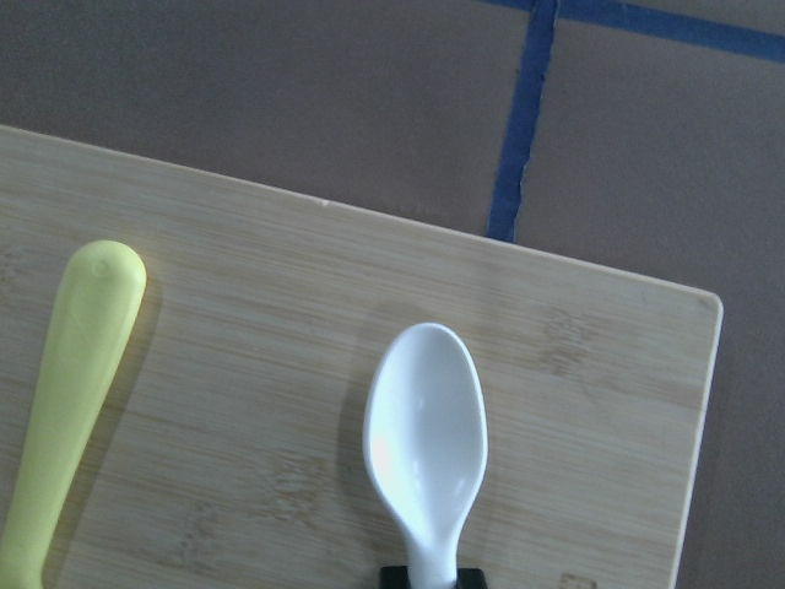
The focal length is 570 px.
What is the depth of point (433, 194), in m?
0.186
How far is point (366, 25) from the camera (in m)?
0.194
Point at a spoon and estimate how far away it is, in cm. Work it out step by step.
Pixel: (426, 430)
Endpoints: (364, 455), (486, 455)
Span in the image = 486 - 364 = 122 px
Physical span ≈ 3.2 cm
Depth = focal length · physical span / span in the image = 570 · 3.2 / 122 = 15.0 cm
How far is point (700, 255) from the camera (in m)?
0.182
